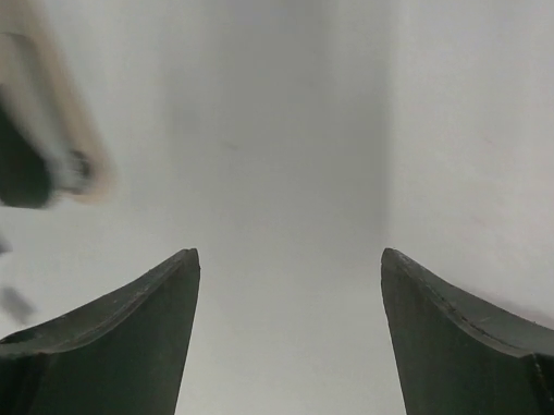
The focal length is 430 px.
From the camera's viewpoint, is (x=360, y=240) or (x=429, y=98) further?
(x=360, y=240)

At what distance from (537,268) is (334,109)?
0.449 feet

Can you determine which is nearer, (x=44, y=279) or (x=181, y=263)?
(x=181, y=263)

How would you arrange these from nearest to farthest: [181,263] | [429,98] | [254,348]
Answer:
[181,263] → [429,98] → [254,348]

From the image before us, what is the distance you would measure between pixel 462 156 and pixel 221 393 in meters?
0.21

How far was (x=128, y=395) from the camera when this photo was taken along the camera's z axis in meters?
0.09

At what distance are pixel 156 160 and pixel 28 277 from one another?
0.14 m

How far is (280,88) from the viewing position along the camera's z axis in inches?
9.31

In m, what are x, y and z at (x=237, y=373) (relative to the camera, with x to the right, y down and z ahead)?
(-0.027, 0.109, 0.281)

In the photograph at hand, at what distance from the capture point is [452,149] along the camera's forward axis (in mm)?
218

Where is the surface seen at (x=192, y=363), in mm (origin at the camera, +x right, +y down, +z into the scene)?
(-58, 105, 289)

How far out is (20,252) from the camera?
310mm

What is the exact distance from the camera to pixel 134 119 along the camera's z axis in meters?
0.26

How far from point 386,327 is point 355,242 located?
0.05 metres

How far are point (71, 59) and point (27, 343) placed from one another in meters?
0.24

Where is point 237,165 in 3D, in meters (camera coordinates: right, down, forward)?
(-0.024, -0.026, 0.252)

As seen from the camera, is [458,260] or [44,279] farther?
[44,279]

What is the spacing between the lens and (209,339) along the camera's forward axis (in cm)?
28.0

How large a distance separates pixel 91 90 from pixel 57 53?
0.03 metres

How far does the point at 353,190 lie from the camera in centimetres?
23.7

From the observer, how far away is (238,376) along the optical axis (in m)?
0.28

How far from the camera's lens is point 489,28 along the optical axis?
203 millimetres

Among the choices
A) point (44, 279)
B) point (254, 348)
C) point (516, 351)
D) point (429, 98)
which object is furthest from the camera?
point (44, 279)
